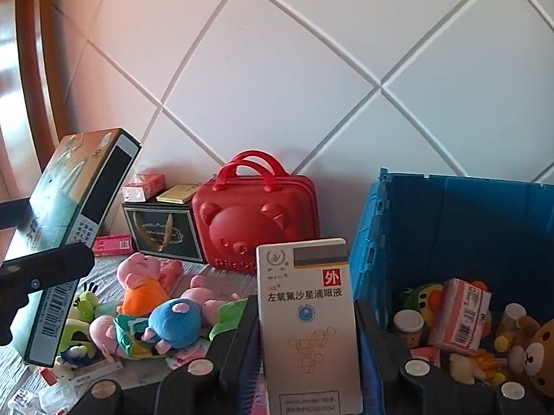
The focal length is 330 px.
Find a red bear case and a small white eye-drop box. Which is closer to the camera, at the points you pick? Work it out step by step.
Red bear case: pixel (252, 214), depth ~ 71.6 cm
Small white eye-drop box: pixel (306, 331), depth ~ 10.1 cm
Compare the depths: 10.1 < 71.6
Closer to the camera: small white eye-drop box
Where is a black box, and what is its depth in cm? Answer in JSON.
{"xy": [162, 225], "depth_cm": 86.9}
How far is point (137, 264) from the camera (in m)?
0.689
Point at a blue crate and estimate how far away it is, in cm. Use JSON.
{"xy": [544, 235], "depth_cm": 52.2}
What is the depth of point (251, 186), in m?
0.739
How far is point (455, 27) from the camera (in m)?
0.557
